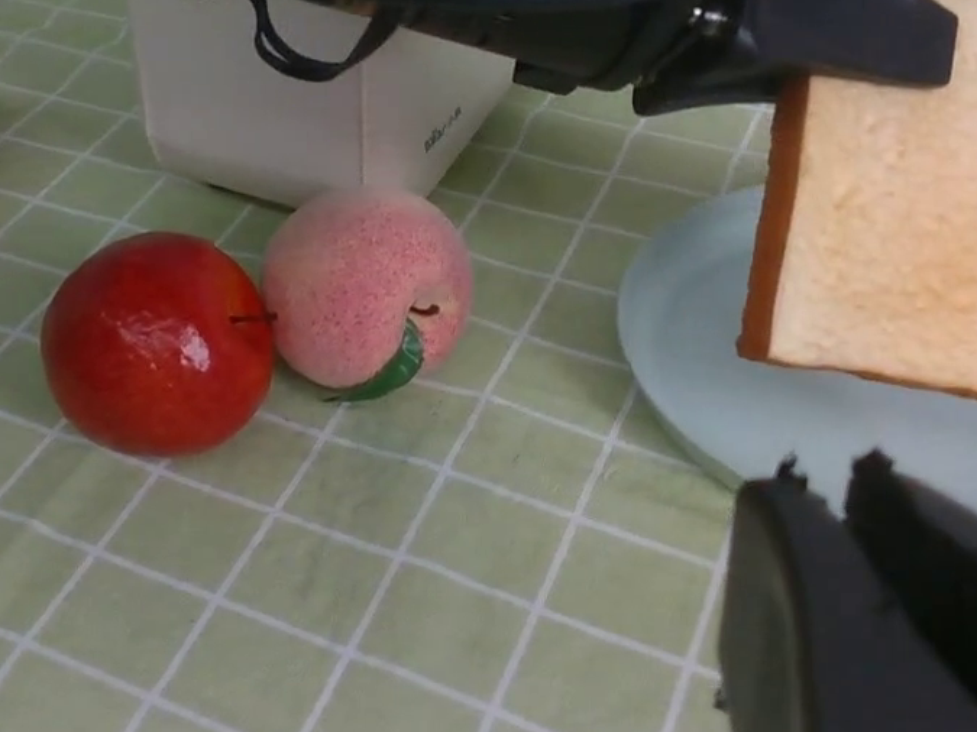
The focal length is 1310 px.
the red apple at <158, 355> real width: 0.080 meters
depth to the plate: 0.479 meters
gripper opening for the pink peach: 0.076 meters
